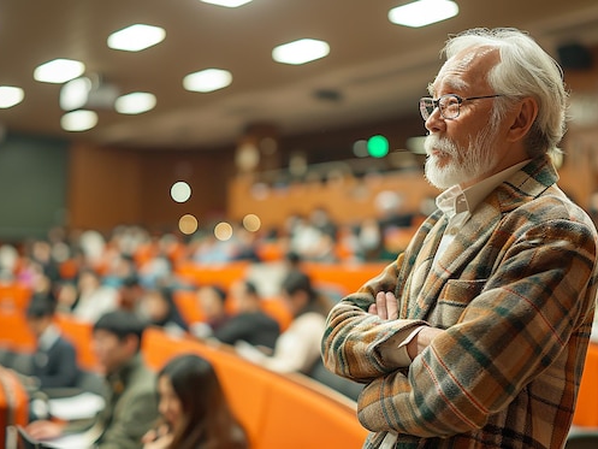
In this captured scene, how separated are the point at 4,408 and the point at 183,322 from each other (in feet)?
9.70

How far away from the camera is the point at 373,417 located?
50.2 inches

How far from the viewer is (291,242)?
10.7m

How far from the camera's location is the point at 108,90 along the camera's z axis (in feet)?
31.6

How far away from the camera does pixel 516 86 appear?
1.36 meters

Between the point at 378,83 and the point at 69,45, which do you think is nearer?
the point at 69,45

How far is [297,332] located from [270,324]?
77 cm

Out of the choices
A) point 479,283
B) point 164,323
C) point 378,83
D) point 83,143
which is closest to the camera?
point 479,283

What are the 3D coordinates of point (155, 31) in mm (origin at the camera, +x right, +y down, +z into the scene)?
(-1451, -1951, 7482)

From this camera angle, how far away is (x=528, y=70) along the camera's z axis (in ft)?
4.48

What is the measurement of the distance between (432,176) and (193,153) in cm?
1802

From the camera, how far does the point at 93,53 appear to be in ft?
27.1

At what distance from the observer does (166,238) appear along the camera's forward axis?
14758 millimetres

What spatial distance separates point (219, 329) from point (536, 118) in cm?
407

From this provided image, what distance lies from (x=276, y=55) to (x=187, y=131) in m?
7.77

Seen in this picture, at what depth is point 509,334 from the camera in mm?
1144

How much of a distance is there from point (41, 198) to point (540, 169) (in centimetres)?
1628

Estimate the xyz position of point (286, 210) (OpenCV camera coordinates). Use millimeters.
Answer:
(-237, -283, 14514)

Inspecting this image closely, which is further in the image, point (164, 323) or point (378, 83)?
point (378, 83)

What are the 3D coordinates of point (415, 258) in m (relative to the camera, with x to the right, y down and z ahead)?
(0.24, 0.07, 1.50)

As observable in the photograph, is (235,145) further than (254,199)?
Yes

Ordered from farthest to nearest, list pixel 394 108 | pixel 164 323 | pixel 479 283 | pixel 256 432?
1. pixel 394 108
2. pixel 164 323
3. pixel 256 432
4. pixel 479 283

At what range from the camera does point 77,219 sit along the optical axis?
17.1m
